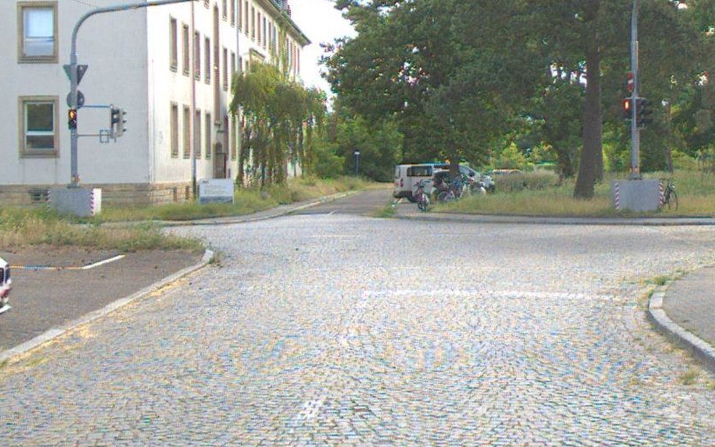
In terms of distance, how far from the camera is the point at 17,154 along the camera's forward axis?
5477cm

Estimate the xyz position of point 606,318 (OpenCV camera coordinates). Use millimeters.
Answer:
(2654, 971, 14870)

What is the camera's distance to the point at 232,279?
21.0m

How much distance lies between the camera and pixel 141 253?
83.1ft

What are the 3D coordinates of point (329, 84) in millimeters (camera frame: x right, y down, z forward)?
(-1239, -5924, 62965)

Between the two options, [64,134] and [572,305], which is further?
[64,134]

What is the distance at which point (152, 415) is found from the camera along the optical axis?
358 inches

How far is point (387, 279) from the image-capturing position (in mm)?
19637

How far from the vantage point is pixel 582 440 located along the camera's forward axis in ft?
26.2

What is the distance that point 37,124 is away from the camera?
57.6 metres

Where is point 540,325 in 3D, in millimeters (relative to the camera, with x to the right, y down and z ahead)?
(1825, 977, 13939)

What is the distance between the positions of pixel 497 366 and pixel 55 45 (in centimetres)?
4589

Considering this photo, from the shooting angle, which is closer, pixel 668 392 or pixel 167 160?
pixel 668 392

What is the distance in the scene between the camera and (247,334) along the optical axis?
1353 centimetres

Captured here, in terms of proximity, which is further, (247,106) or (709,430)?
(247,106)

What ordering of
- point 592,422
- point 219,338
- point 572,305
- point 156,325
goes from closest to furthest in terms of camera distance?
point 592,422 → point 219,338 → point 156,325 → point 572,305

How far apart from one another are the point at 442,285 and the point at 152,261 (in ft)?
23.3

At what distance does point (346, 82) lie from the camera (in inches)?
2475

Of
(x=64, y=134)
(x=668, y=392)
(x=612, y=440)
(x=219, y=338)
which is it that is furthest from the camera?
(x=64, y=134)

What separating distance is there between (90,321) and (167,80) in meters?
43.0

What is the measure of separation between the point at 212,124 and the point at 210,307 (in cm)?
5336

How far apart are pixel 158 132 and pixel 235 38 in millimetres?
22987

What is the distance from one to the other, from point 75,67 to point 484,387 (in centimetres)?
3705
